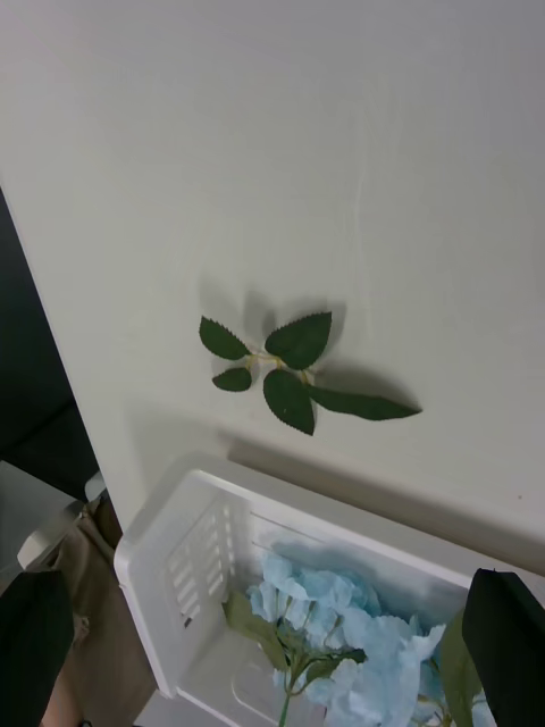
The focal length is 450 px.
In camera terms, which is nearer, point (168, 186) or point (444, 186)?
point (444, 186)

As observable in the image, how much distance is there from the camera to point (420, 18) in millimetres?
185

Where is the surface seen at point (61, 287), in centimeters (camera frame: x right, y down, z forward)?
(-18.1, -6.6, 38.5)

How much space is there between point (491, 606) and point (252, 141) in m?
0.237

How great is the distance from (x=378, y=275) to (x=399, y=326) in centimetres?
3.3

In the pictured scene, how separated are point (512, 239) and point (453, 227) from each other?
0.028 meters

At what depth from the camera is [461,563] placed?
0.292 metres

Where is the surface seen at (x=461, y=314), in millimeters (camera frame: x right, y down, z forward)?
(104, -27, 241)

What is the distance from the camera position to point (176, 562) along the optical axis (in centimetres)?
38.8

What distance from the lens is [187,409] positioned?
39.2cm

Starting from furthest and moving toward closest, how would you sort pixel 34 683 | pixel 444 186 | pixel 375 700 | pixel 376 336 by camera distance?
pixel 375 700 > pixel 376 336 > pixel 444 186 > pixel 34 683

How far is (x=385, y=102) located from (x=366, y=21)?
3.4 centimetres

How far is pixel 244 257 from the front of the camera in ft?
0.934

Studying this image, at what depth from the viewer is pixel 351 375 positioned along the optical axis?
0.295 metres

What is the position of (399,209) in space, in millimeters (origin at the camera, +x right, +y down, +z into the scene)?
(66, -79, 228)

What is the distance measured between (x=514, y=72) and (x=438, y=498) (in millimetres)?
255

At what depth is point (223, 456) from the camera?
40.4 cm

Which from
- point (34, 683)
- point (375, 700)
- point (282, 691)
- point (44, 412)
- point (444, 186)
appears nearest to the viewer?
point (34, 683)

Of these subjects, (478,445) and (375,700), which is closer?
(478,445)

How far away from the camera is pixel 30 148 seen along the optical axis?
1.046ft

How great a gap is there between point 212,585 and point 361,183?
41.6 cm

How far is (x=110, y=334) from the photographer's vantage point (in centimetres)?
38.8

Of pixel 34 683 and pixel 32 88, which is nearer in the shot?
pixel 34 683
